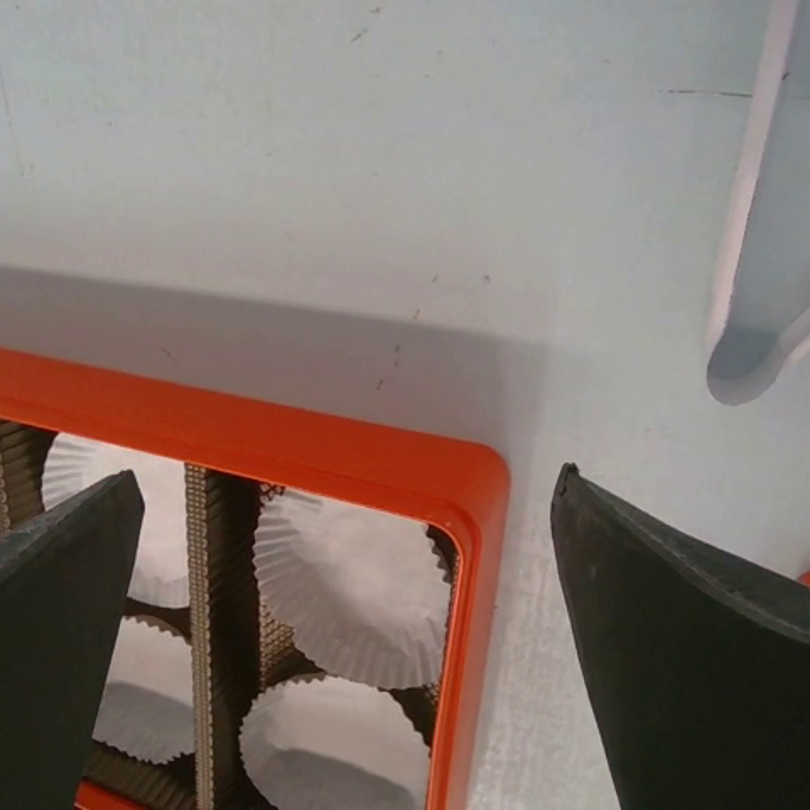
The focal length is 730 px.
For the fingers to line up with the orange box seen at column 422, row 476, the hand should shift 2.5 cm right.
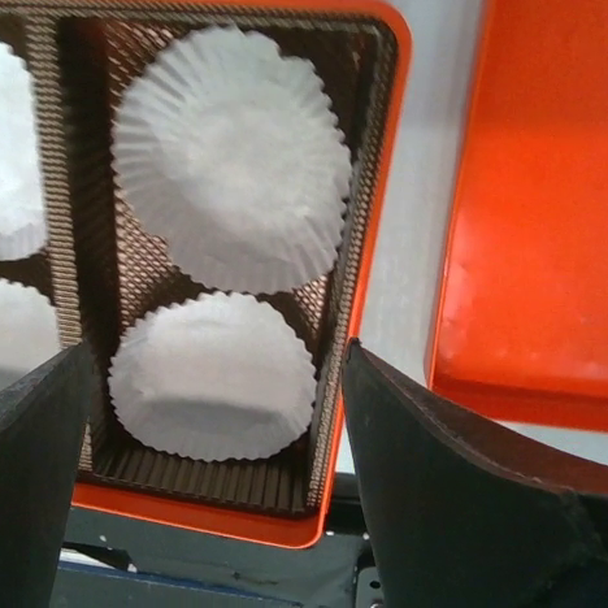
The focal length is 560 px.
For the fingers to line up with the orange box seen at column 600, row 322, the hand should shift 15.2 cm right.
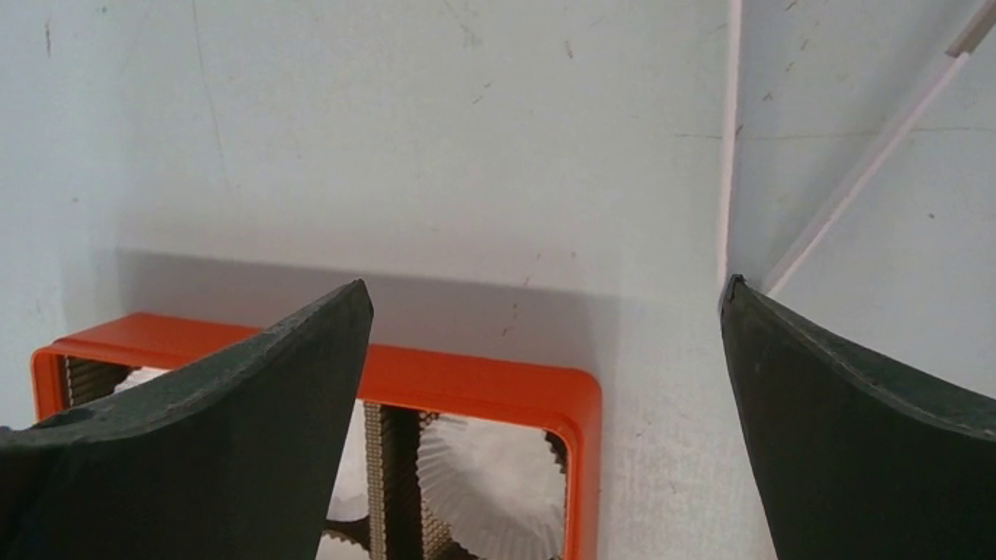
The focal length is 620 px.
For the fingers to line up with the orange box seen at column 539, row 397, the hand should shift 0.4 cm left.
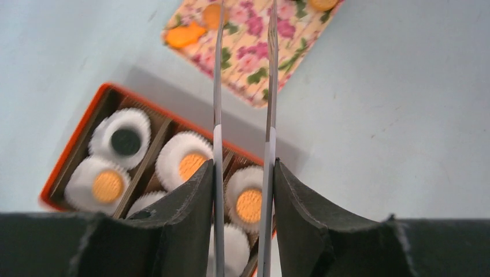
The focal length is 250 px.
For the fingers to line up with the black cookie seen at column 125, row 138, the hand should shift 19.1 cm left.
